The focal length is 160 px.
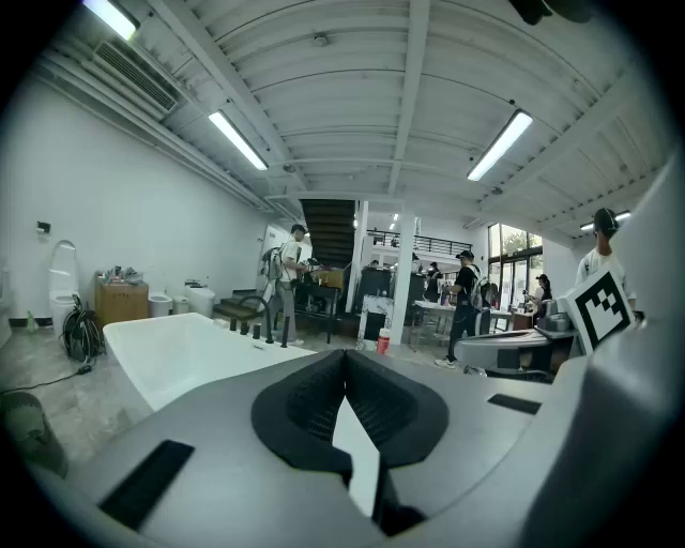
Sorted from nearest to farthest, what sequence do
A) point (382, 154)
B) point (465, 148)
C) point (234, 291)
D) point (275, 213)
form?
point (465, 148) → point (382, 154) → point (234, 291) → point (275, 213)

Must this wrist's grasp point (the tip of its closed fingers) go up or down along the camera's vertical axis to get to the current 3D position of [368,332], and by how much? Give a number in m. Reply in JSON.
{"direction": "down", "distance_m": 1.067}

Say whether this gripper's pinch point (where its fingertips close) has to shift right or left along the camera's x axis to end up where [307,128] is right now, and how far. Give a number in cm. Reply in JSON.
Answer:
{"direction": "left", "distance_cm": 62.5}

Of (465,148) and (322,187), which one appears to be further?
(322,187)

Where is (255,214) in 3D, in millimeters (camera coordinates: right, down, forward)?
(-2834, -1700, 4528)

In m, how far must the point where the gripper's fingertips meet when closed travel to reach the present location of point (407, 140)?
3.039

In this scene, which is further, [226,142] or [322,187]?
[322,187]

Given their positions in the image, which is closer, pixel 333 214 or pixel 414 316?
pixel 414 316

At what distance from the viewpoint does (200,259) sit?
290.8 cm

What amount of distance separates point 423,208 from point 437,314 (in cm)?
249.1

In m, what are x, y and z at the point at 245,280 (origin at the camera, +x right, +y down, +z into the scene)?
(-3.121, 0.372, 4.553)

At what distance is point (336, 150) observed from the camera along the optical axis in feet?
8.398

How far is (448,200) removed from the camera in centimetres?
336.9

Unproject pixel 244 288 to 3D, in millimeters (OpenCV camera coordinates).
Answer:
(-3163, 606, 4545)

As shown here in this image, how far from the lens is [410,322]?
3457 millimetres

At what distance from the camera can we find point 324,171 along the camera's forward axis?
3.269 m

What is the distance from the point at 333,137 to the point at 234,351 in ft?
10.191

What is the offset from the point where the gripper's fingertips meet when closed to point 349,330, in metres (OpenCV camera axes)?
(0.060, 1.257, 3.223)

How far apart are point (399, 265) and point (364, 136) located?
2.494 metres

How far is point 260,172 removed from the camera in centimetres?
323.9

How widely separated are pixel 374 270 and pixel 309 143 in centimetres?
288.7

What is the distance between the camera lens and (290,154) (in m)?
2.674

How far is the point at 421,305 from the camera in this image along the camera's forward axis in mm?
3019

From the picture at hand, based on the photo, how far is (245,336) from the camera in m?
1.086

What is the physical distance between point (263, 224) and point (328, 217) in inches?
89.21

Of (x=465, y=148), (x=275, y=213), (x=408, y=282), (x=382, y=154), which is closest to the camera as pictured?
(x=465, y=148)

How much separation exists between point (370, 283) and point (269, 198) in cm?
342.2
